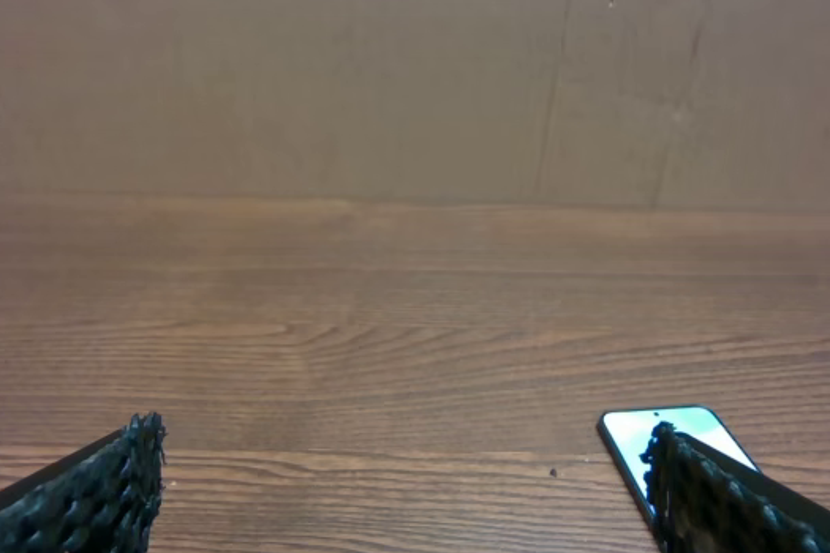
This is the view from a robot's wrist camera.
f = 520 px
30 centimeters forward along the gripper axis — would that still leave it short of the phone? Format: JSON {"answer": false}
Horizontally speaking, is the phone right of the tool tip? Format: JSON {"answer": true}
